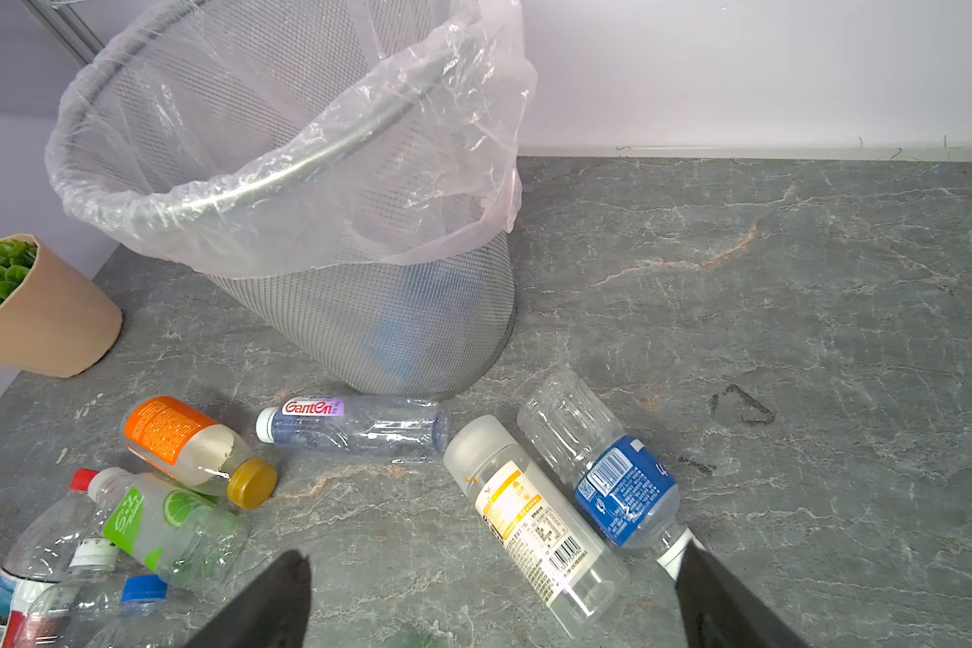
How much jaw opening does the yellow-labelled bottle at (537, 530) require, in millimetres? Leave out the unit. -> 56
Which object has the greater depth, the yellow-labelled bottle at (537, 530) or the grey marble table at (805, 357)? -> grey marble table
Say the depth of the blue-labelled bottle at (610, 484). I need it in millimetres. Leave out the unit. -> 305
